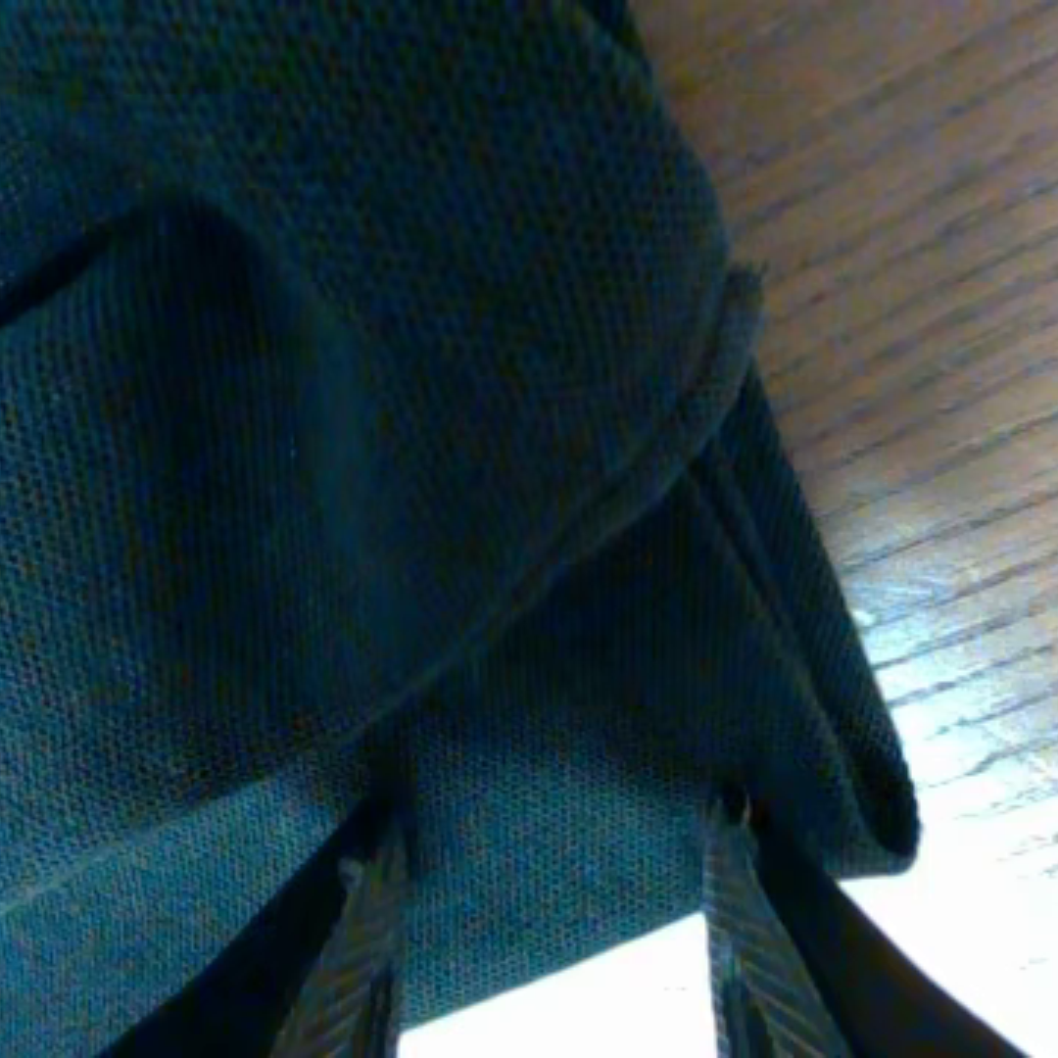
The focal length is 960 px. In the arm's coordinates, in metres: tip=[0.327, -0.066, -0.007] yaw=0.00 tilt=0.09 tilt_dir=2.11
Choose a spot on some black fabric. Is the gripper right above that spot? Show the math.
Black fabric: pixel (210, 495)
Spot straight below the gripper: (548, 870)
Error right in the picture ~ -0.029 m
Error up in the picture ~ 0.039 m
Picture right, in the arm's axes = (cos(yaw), sin(yaw)) = (cos(0.00), sin(0.00)) = (1.000, 0.000)
Picture up, in the arm's axes = (-sin(yaw), cos(yaw)) = (0.000, 1.000)
Move = error right * picture right + error up * picture up = -0.029 * (1.000, 0.000) + 0.039 * (0.000, 1.000) = (-0.029, 0.039) m
Target = tip + move = (0.327, -0.066) + (-0.029, 0.039) = (0.298, -0.027) m
Distance to move = sqrt((-0.029)**2 + 0.039**2) = 0.049 m
Lined up (within 0.02 m)? 0.049 >= 0.02, so no
